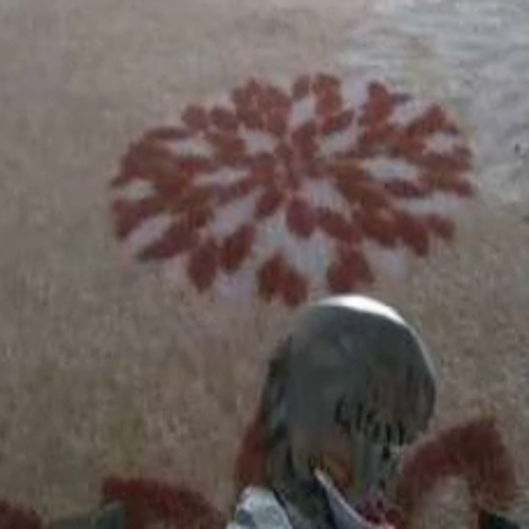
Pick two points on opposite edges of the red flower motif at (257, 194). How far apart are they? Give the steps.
Actual size: about 19.5 cm
Endpoints: (112, 209), (467, 174)
Apparent size = sqrt((467 - 112)^2 + (209 - 174)^2) = 357 px
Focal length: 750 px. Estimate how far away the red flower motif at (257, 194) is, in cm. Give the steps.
Distance from the camera = focal length * actual size / apparent size = 750 * 19.5 / 357 = 41.0 cm
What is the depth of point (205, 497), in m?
0.271
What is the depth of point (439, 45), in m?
0.529
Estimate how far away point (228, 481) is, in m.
0.275
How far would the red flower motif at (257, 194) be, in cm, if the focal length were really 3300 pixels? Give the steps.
Distance from the camera = focal length * actual size / apparent size = 3300 * 19.5 / 357 = 180.3 cm
